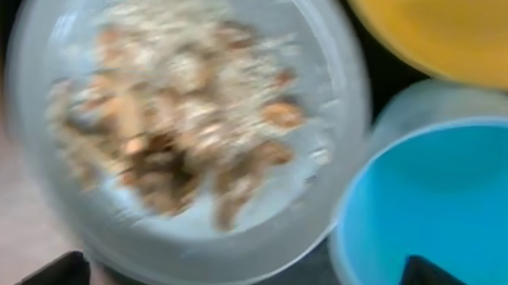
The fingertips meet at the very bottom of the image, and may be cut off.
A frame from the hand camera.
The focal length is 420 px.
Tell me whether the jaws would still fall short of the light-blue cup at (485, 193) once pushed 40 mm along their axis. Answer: yep
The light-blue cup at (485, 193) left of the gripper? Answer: nope
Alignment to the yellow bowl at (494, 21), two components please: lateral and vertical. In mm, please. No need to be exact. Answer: 104 mm right, 38 mm up
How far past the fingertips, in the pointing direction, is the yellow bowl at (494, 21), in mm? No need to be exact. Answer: 102 mm
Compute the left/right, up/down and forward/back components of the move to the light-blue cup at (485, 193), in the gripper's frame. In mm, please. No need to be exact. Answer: 106 mm right, 32 mm down, 80 mm forward
